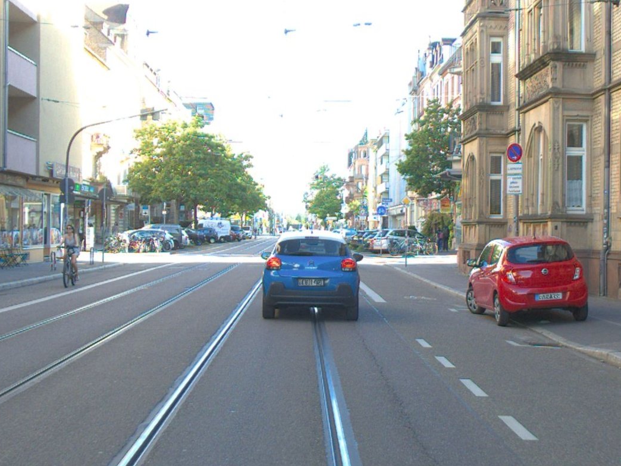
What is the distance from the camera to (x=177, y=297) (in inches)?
852

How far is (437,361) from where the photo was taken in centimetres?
1138

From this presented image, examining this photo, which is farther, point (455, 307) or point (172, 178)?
point (172, 178)

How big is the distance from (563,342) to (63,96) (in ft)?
101

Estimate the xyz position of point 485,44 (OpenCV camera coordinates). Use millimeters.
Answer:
(5883, -6028, 32063)

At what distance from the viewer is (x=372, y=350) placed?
12.4m

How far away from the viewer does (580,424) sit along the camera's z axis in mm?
7881

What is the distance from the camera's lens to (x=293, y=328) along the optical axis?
15014mm

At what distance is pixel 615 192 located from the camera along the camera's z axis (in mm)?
21475

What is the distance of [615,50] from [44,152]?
23780mm

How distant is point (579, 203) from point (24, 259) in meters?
23.0

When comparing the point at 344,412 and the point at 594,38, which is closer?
the point at 344,412

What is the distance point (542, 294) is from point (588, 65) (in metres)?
8.32

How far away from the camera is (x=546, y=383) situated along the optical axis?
10024mm

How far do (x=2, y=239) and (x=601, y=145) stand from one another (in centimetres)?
2217

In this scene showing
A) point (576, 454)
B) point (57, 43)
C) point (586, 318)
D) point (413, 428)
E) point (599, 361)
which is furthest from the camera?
point (57, 43)

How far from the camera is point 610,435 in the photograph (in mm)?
7440

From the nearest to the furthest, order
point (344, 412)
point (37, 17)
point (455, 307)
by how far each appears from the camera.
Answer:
point (344, 412) → point (455, 307) → point (37, 17)

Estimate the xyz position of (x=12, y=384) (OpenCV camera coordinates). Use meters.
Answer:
(-2.96, 1.43, 9.61)

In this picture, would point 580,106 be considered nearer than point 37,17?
Yes

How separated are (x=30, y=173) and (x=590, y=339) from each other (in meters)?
26.7

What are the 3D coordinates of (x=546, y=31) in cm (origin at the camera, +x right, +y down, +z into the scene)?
(586, -475, 2363)

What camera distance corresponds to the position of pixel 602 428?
774 centimetres
